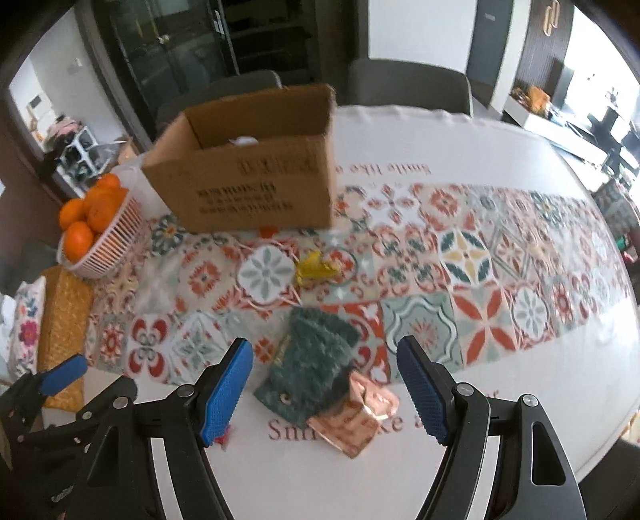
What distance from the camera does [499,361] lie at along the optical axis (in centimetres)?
23.9

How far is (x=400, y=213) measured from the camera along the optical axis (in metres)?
0.344

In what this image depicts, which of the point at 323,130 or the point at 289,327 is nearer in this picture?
the point at 289,327

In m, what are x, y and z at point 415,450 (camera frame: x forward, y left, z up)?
(0.208, -0.102, -0.193)

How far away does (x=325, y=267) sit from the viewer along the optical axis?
0.290 metres

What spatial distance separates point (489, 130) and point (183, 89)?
1613 millimetres

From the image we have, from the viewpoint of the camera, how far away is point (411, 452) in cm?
20.7

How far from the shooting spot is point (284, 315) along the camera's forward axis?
0.945ft

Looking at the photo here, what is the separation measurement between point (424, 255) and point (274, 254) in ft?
0.662

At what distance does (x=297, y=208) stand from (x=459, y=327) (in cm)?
24.9

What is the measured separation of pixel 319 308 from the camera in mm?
289

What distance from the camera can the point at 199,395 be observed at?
72 mm

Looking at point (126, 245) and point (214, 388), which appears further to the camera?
point (126, 245)

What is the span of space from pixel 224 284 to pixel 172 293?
0.090m

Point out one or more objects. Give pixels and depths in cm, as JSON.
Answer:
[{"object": "pink-brown packet", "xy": [356, 420], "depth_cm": 20.2}, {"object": "patterned tile runner", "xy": [460, 256], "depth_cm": 30.7}, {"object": "teal fuzzy cloth", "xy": [312, 364], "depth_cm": 23.4}]

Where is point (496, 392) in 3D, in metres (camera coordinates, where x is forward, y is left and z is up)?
(0.223, -0.212, -0.143)

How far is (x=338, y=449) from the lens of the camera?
0.217 metres

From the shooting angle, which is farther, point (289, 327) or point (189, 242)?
point (189, 242)
